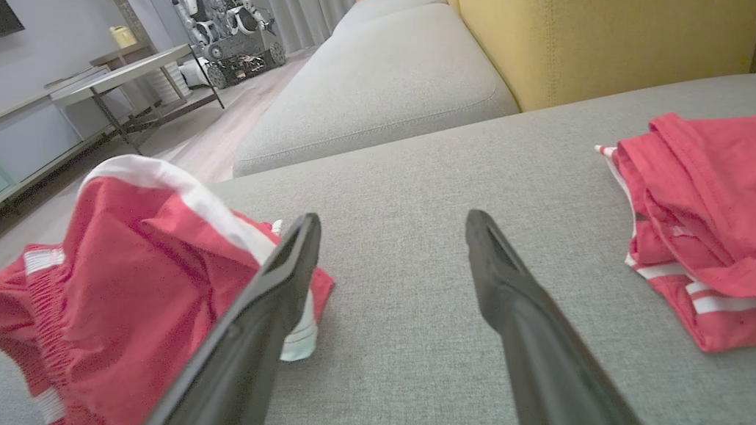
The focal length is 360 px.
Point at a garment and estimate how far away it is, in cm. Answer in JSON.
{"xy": [98, 310], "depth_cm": 19.7}
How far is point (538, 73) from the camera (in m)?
0.55
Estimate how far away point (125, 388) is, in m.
0.19
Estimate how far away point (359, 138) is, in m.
0.64
